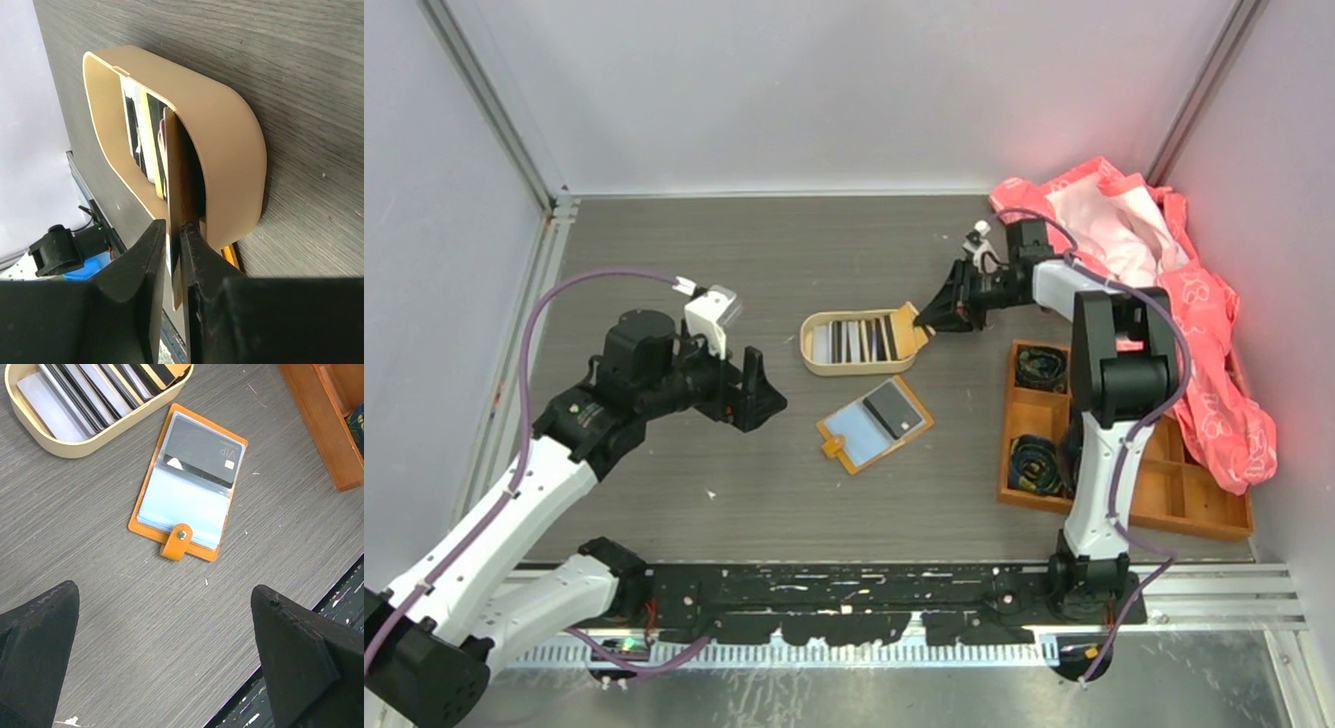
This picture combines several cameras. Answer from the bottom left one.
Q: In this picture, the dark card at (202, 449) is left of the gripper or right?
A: Right
